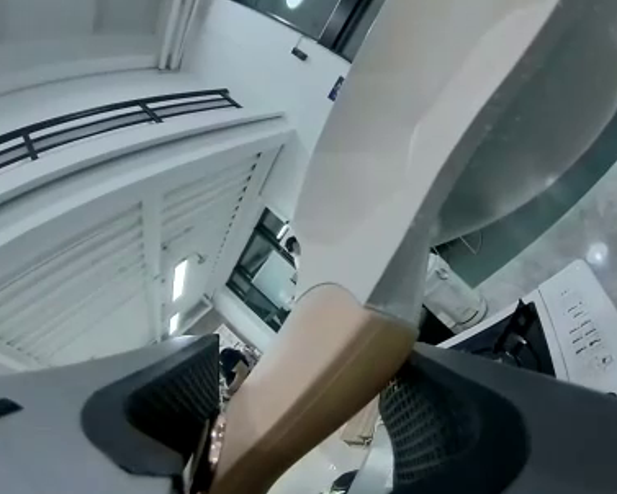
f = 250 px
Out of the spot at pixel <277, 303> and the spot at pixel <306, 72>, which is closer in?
the spot at pixel <306, 72>

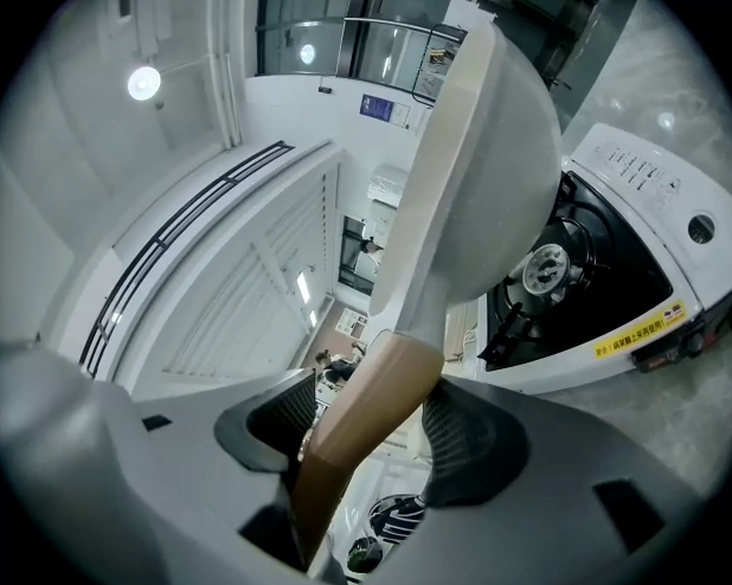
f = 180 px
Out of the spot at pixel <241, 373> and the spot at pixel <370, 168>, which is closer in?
the spot at pixel <370, 168>

